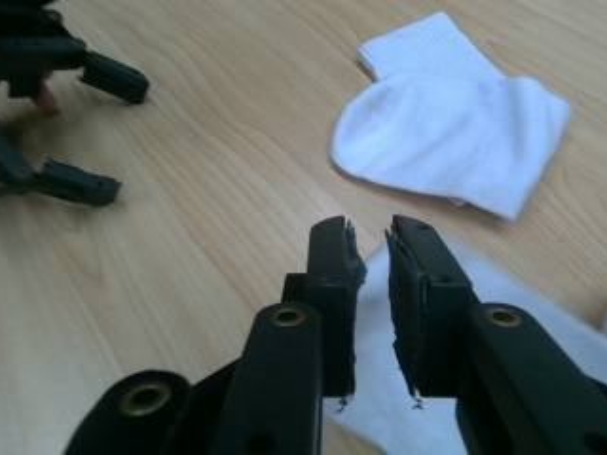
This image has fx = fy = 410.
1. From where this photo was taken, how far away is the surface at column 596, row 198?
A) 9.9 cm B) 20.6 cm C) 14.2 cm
B)
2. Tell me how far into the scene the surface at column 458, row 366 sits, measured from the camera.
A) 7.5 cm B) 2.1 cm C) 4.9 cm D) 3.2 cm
A)
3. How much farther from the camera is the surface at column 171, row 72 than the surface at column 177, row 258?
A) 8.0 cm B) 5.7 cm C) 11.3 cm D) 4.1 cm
A)
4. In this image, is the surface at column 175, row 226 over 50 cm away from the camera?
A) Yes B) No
B)
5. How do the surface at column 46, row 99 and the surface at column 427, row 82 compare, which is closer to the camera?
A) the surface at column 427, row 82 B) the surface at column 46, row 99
A)
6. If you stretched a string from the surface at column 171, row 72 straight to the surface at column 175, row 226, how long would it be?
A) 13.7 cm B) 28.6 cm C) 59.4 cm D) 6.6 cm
A)
